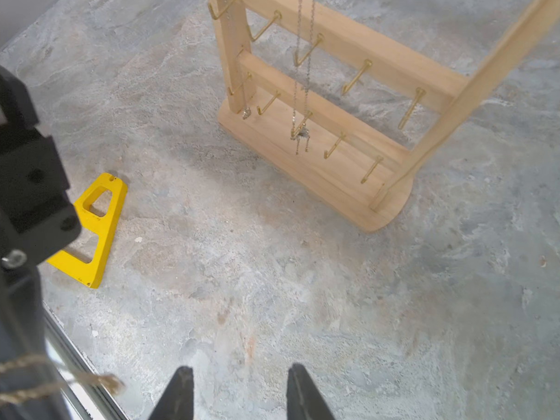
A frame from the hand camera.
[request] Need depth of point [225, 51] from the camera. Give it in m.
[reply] 0.313 meters
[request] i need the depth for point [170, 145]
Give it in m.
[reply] 0.413 meters
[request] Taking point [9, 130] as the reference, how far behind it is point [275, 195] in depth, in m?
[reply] 0.293 meters
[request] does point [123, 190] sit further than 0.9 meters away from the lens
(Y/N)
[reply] N
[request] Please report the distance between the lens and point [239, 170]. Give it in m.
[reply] 0.402 meters
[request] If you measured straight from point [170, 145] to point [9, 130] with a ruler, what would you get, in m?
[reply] 0.323 meters
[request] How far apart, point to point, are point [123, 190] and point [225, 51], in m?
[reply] 0.212 meters
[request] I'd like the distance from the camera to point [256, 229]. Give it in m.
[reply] 0.381 meters
